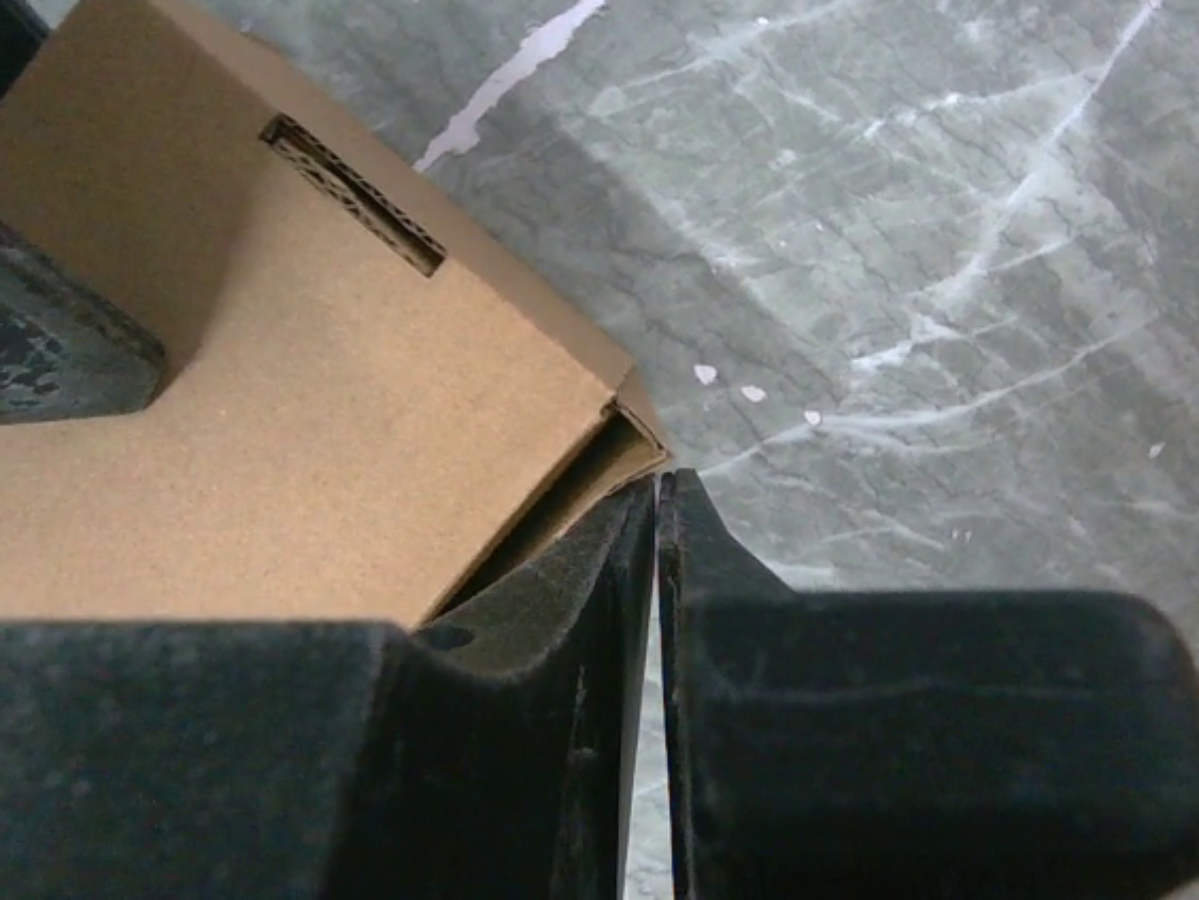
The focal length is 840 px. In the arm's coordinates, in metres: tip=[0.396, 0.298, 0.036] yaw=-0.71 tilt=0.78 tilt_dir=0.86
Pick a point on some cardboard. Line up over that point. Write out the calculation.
Cardboard: pixel (385, 411)
Spot straight below the gripper: (672, 452)
Offset right in the image ≈ -0.040 m
Offset up in the image ≈ 0.016 m
Image right, in the arm's axes = (cos(yaw), sin(yaw)) = (cos(-0.71), sin(-0.71)) = (0.758, -0.652)
Image up, in the arm's axes = (-sin(yaw), cos(yaw)) = (0.652, 0.758)
Move = offset right · image right + offset up · image up = -0.040 · (0.758, -0.652) + 0.016 · (0.652, 0.758) = (-0.020, 0.038) m
Goal = tip + move = (0.396, 0.298) + (-0.020, 0.038) = (0.376, 0.336) m
Length of the move = √((-0.020)² + 0.038²) = 0.043 m
Lined up already (within 0.02 m)? 0.043 ≥ 0.02, so no
